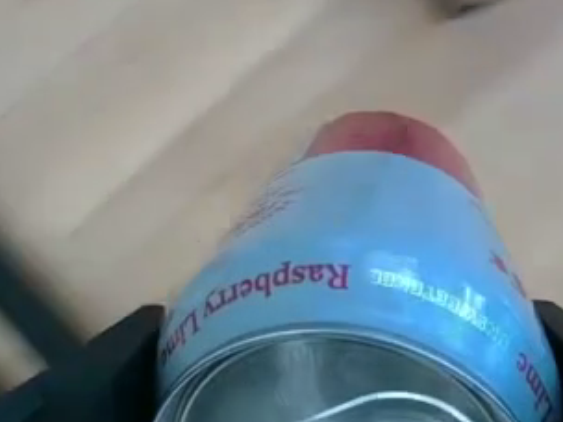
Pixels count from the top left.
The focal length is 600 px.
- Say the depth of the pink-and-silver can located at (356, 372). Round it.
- 7 cm
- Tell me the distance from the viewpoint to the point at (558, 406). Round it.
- 8 cm
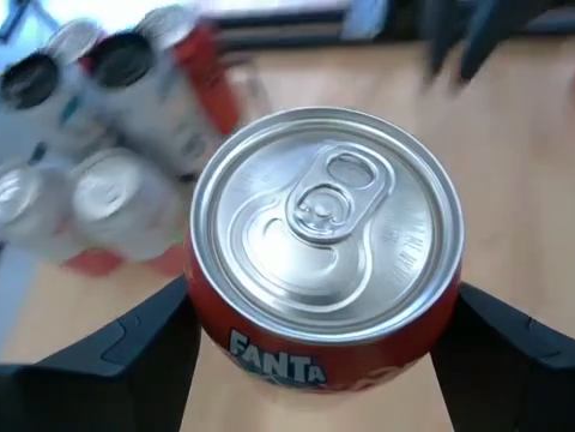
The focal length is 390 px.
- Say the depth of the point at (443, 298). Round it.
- 7 cm
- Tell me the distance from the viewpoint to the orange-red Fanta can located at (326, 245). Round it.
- 8 cm
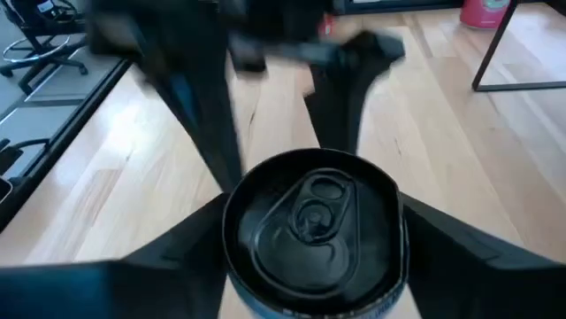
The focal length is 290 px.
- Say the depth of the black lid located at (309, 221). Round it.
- 9 cm
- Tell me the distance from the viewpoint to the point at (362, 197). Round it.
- 9 cm
